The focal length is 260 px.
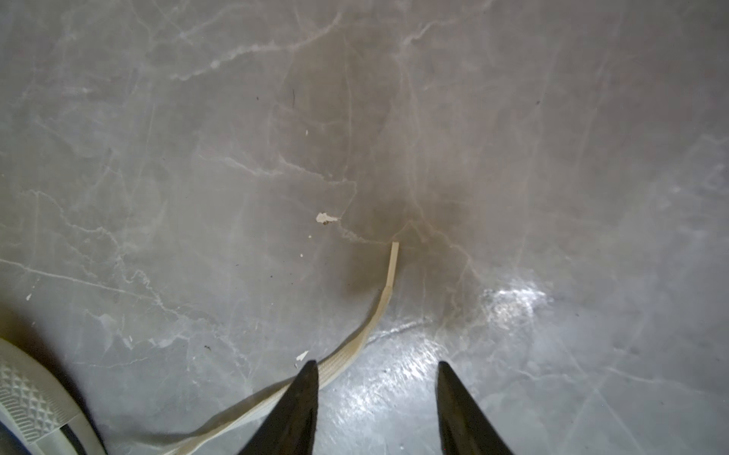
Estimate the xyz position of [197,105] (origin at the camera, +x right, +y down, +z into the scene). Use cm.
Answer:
(-8.3, -5.4, 12.2)

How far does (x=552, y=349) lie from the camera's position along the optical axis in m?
0.107

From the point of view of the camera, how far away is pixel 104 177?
0.457ft

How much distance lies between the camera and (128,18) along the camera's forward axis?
122mm

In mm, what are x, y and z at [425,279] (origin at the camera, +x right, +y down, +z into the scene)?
(24, 21, 113)

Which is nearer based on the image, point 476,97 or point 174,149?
point 476,97

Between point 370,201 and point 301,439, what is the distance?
0.268ft

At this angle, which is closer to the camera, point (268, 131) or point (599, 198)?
point (599, 198)

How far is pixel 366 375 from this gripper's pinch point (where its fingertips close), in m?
0.035

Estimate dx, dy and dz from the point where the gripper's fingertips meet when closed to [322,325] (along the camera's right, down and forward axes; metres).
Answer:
(-0.025, -0.006, 0.031)

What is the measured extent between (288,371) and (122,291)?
0.356 feet

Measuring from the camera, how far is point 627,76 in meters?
0.089

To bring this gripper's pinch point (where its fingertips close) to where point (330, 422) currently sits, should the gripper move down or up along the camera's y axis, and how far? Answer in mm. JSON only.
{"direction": "down", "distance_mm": 45}

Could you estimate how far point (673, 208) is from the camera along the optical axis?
0.092m

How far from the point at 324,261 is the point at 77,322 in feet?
0.562

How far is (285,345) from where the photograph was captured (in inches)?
5.22

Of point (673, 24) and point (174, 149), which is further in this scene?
point (174, 149)

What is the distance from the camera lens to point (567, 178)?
0.097 meters

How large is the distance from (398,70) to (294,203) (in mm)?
69

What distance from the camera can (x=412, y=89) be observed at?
10.2cm

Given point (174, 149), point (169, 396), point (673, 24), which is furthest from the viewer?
point (169, 396)

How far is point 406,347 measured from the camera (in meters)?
0.120

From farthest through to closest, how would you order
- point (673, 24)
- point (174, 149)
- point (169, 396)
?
point (169, 396) > point (174, 149) > point (673, 24)

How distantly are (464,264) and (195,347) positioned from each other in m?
0.152

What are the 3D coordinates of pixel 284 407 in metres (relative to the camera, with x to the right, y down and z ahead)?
(-0.024, 0.046, 0.071)

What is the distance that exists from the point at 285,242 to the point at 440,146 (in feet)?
0.266

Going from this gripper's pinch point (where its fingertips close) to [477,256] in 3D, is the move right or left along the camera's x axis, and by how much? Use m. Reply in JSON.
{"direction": "right", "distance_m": 0.043}
